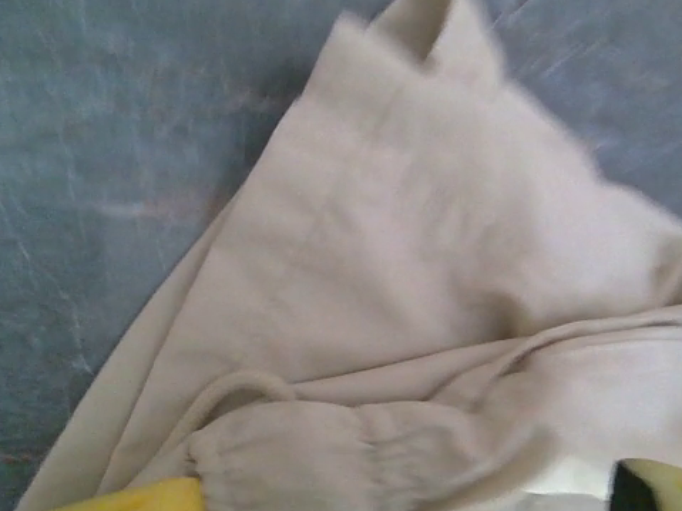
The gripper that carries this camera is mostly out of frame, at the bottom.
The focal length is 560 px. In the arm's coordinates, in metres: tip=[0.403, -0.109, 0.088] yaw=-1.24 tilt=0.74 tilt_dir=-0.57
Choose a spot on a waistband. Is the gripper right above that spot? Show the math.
Waistband: pixel (376, 481)
Spot straight below the gripper: (324, 447)
Gap right in the image ≈ 0.010 m
Gap up in the image ≈ -0.009 m
Image right, in the arm's axes = (cos(yaw), sin(yaw)) = (cos(-1.24), sin(-1.24)) = (0.325, -0.946)
Image up, in the arm's axes = (-sin(yaw), cos(yaw)) = (0.946, 0.325)
Move = gap right * image right + gap up * image up = 0.010 * (0.325, -0.946) + (-0.009) * (0.946, 0.325) = (-0.005, -0.012) m
New position = tip + move = (0.403, -0.109) + (-0.005, -0.012) = (0.398, -0.121) m
Length of the move = sqrt((-0.005)^2 + (-0.012)^2) = 0.013 m
Lined up (within 0.02 m)? 0.013 < 0.02, so yes
